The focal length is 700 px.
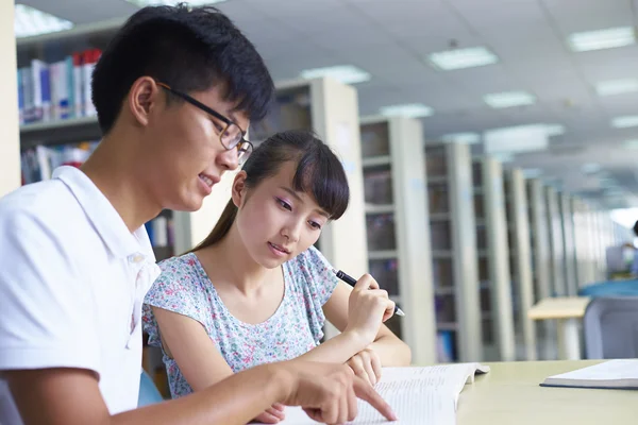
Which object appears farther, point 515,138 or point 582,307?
point 515,138

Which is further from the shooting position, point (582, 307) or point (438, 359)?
point (438, 359)

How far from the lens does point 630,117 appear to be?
34.2 feet

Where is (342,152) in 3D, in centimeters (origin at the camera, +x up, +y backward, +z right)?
(33, -385, 13)

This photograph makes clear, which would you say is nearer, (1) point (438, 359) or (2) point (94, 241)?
(2) point (94, 241)

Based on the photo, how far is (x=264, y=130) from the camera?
3.59 metres

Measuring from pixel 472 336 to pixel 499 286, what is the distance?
110 cm

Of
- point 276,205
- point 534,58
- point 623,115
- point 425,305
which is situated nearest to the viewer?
point 276,205

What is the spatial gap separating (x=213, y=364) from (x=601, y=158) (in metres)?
14.9

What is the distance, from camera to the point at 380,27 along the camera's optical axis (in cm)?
604

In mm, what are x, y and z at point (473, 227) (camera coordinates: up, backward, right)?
(-142, -6457, 1429)

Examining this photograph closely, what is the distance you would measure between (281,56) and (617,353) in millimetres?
5050

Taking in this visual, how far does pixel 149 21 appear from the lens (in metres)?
0.83

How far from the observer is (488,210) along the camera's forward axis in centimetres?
712

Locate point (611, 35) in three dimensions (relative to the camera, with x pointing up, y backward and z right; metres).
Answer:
(1.66, -6.57, 2.75)

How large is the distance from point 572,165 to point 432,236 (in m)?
10.4

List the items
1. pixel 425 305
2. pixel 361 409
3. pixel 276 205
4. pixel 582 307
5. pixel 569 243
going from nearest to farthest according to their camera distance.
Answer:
pixel 361 409 < pixel 276 205 < pixel 582 307 < pixel 425 305 < pixel 569 243

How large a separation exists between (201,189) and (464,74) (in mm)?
7359

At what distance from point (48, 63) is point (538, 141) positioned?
10203 mm

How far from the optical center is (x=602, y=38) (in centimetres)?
664

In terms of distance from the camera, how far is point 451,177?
19.9 ft

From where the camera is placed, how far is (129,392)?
0.86 m

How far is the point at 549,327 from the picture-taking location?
961 cm
